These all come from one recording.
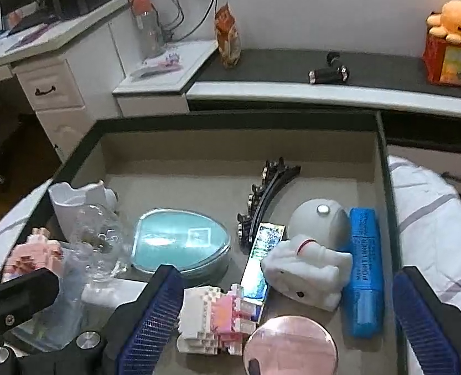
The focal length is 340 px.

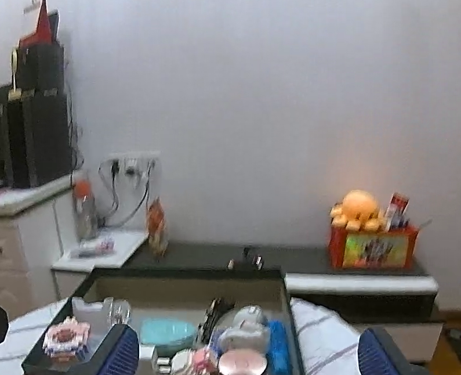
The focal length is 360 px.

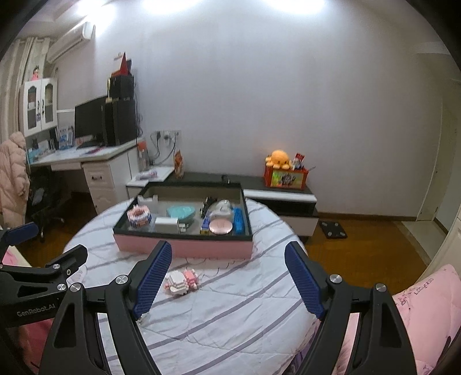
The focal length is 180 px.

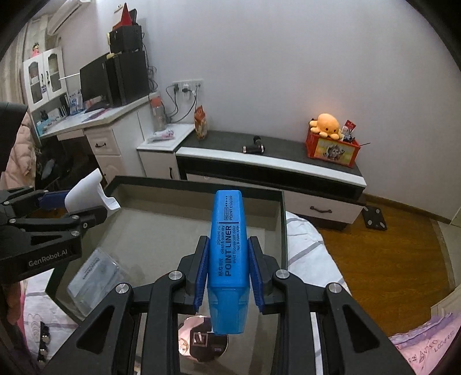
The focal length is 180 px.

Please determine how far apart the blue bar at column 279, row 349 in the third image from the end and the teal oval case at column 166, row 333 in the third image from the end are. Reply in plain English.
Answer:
The straight-line distance between the blue bar at column 279, row 349 in the third image from the end and the teal oval case at column 166, row 333 in the third image from the end is 0.130 meters.
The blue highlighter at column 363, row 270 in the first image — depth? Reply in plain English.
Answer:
Measured from the camera, the blue highlighter at column 363, row 270 in the first image is 0.211 meters away.
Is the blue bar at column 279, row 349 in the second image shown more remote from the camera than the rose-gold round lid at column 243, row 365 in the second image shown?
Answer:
Yes.
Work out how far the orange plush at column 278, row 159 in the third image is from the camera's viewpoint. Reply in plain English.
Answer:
The estimated depth of the orange plush at column 278, row 159 in the third image from the camera is 1.274 meters.
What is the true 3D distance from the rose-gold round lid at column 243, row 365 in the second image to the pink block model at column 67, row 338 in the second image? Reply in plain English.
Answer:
The pink block model at column 67, row 338 in the second image lies at a distance from the rose-gold round lid at column 243, row 365 in the second image of about 0.189 meters.
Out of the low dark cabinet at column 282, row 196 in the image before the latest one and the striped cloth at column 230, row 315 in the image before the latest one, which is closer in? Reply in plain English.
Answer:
Of the low dark cabinet at column 282, row 196 in the image before the latest one and the striped cloth at column 230, row 315 in the image before the latest one, the one in front from the camera's view is the striped cloth.
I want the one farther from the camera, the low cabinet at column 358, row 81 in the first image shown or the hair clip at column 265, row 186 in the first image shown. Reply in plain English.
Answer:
Depth comparison of the low cabinet at column 358, row 81 in the first image shown and the hair clip at column 265, row 186 in the first image shown: the farther is the low cabinet.
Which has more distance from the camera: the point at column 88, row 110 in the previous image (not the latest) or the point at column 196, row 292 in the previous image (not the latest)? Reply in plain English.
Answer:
Of the point at column 196, row 292 in the previous image (not the latest) and the point at column 88, row 110 in the previous image (not the latest), the one farther from the camera is the point at column 88, row 110 in the previous image (not the latest).
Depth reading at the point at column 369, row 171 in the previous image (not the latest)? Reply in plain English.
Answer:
The point at column 369, row 171 in the previous image (not the latest) appears at a camera distance of 1.419 meters.
